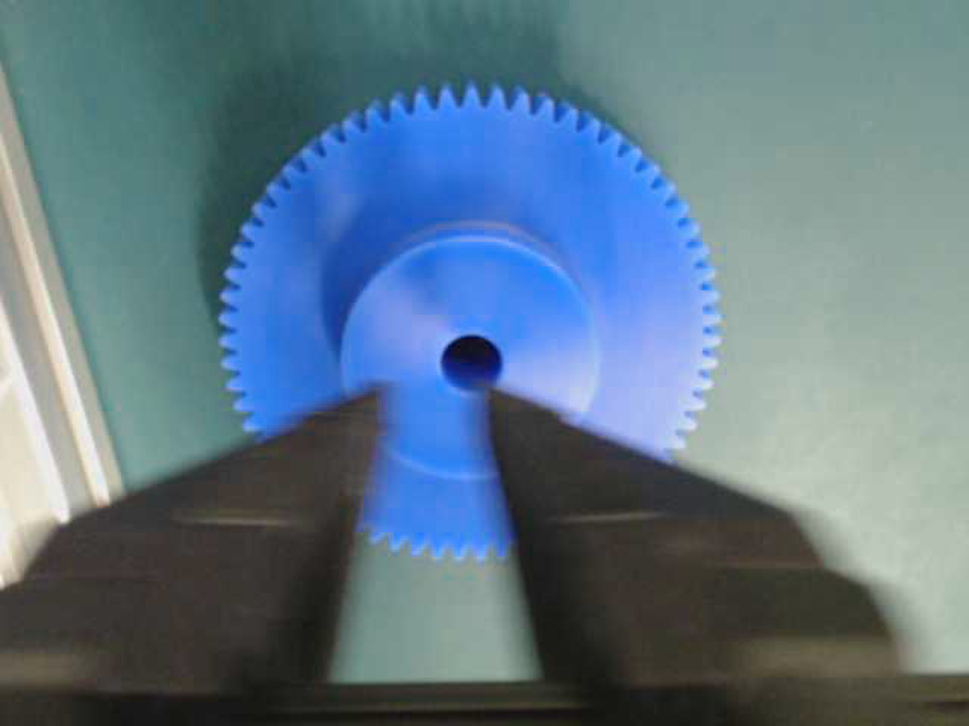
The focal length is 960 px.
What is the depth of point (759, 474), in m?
0.23
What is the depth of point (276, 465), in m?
0.11
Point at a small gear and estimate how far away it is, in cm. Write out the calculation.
Location: (451, 245)
Edge pixels: (260, 435), (672, 188)
Span in pixels = √((672 - 260)² + (435 - 188)²) = 480 px
True span ≈ 10.1 cm
Distance from the camera = focal length × true span / span in pixels = 960 × 10.1 / 480 = 20.2 cm
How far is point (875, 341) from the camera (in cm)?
21.8
